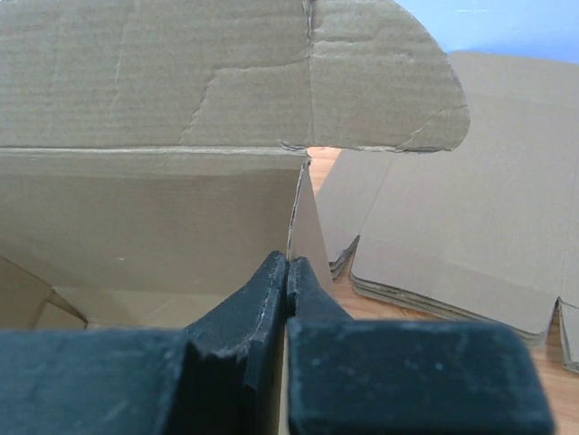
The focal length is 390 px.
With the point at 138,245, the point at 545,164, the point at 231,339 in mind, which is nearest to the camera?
the point at 231,339

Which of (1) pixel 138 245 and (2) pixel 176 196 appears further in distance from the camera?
(1) pixel 138 245

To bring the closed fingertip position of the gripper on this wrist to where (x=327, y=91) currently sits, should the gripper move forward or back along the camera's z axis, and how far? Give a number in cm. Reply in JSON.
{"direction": "back", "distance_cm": 2.5}

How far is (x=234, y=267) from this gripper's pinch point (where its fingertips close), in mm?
107

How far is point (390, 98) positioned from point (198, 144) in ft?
0.23

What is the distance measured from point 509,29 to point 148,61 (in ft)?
1.61

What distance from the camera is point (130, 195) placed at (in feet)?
0.60

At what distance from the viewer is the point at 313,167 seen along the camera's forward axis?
46.7 cm

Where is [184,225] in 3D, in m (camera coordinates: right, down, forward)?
(-0.055, 0.004, 0.205)

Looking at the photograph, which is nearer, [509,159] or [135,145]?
[135,145]

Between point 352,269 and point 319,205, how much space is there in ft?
0.30

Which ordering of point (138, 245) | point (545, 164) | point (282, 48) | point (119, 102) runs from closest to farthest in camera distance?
1. point (282, 48)
2. point (119, 102)
3. point (138, 245)
4. point (545, 164)

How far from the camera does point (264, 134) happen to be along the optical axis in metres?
0.14

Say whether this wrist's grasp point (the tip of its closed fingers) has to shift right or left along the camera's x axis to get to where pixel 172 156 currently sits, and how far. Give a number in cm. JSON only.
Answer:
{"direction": "left", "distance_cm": 4.5}

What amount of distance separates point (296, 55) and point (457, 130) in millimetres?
56

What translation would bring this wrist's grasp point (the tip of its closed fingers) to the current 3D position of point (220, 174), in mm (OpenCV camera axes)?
(-27, -34, 8)

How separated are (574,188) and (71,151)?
0.43 meters

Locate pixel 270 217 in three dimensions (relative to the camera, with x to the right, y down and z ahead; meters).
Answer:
(-0.009, 0.000, 0.184)

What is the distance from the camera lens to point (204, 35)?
0.13 meters

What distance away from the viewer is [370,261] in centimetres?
35.7

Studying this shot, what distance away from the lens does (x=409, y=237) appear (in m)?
0.38

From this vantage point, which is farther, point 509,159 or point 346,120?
point 509,159

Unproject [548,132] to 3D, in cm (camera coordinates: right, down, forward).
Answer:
(29.3, -9.5, 42.3)

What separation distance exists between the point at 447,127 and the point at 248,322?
0.278 ft

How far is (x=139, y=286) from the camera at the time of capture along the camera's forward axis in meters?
0.31

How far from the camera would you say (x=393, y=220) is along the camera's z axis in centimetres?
39.1

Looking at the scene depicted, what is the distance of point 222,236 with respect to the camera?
0.690 ft
